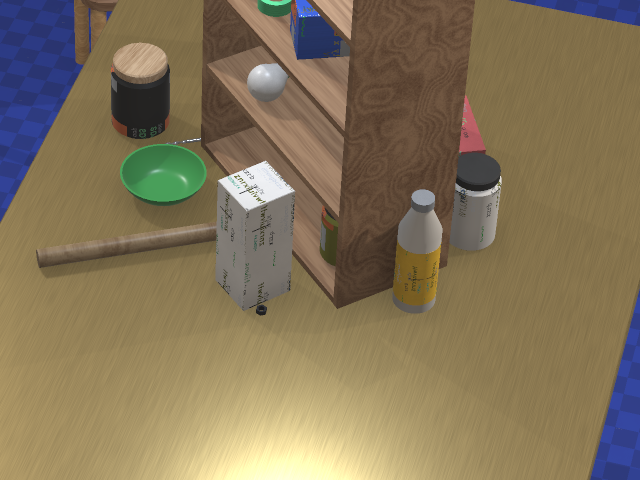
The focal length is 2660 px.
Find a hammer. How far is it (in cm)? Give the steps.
Position in the image: (126, 244)
Opposite edges: (37, 258), (216, 231)
Size in pixels = sqrt((216 - 37)**2 + (258 - 231)**2) = 181 px
Actual size ~ 24.2 cm
Depth = focal length * actual size / size in pixels = 2660 * 24.2 / 181 = 355.6 cm
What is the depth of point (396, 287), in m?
3.462
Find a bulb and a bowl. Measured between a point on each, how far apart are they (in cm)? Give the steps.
Bulb: pixel (267, 82), depth ~ 349.8 cm
Bowl: pixel (163, 174), depth ~ 364.4 cm
Difference in the image plane ~ 18.7 cm
Depth difference = 364.4 - 349.8 = 14.6 cm
Straight-line distance = sqrt(difference in the image plane**2 + depth difference**2) = sqrt(18.7**2 + 14.6**2) = 23.7 cm
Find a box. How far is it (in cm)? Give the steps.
Position in the image: (254, 235)
Opposite edges: (253, 306), (256, 165)
Size in pixels = sqrt((256 - 253)**2 + (306 - 165)**2) = 141 px
Actual size ~ 19.3 cm
Depth = focal length * actual size / size in pixels = 2660 * 19.3 / 141 = 364.1 cm
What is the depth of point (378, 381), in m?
3.381
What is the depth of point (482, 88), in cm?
381.5
